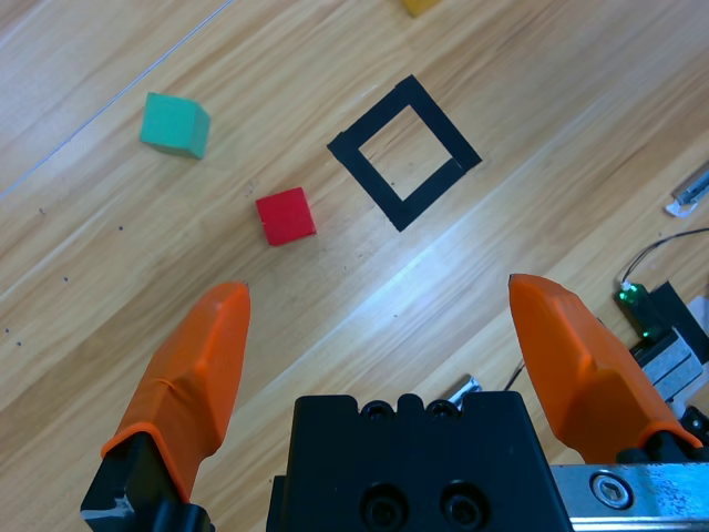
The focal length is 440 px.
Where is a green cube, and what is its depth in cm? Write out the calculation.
Pixel: (175, 122)
Opposite edges: (145, 120), (207, 131)
Size in pixels = √((207 - 145)² + (131 - 120)²) = 63 px
True size ≈ 5.0 cm
Depth = focal length · true size / size in pixels = 440 · 5.0 / 63 = 34.9 cm
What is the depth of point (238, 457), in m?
0.400
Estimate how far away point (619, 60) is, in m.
0.405
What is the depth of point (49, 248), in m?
0.386
